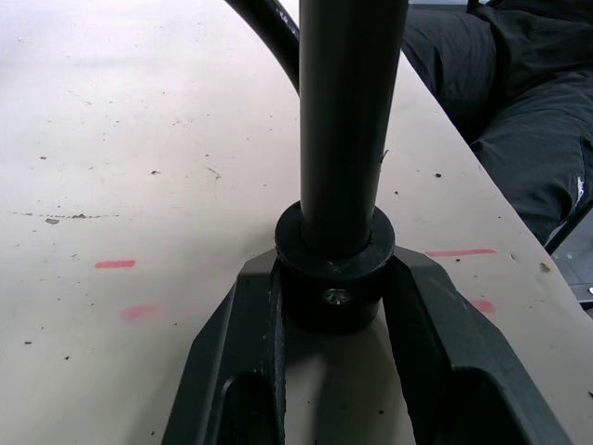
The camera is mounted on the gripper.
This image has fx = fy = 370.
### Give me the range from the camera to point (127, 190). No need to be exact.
About 129 millimetres.

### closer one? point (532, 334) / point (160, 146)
point (532, 334)

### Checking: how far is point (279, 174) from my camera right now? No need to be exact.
138 millimetres or so.

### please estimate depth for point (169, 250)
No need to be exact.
Roughly 112 millimetres.

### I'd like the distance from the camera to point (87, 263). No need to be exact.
The camera is 108 millimetres from point (87, 263).

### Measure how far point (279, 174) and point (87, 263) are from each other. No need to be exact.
That's roughly 70 millimetres.

